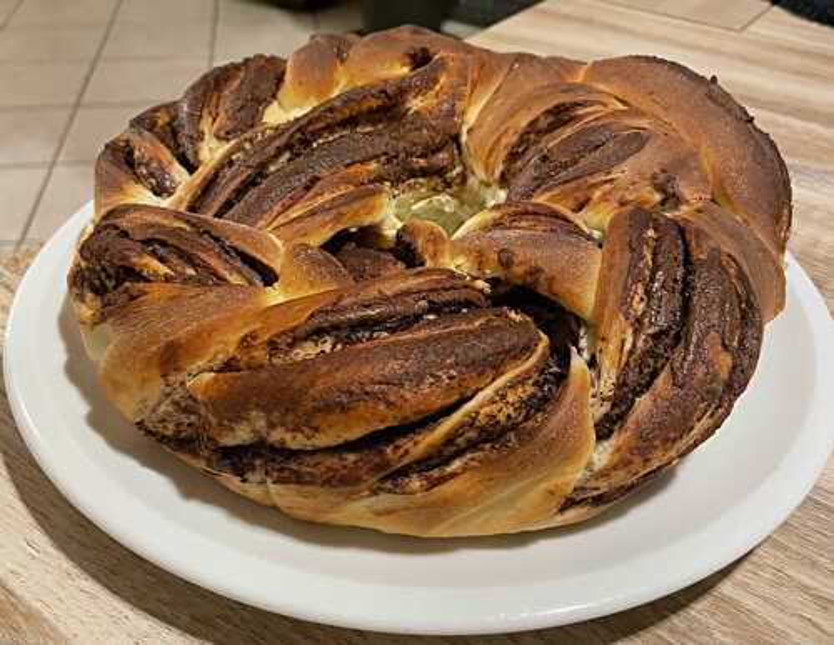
(1) Figure out the length of the braided bread wreath at (434, 277). Answer in mm.
Solution: Best guess, 250 mm.
(2) Looking at this photo, what's the depth of the braided bread wreath at (434, 277) (mm)?
Solution: Roughly 498 mm from the viewpoint.
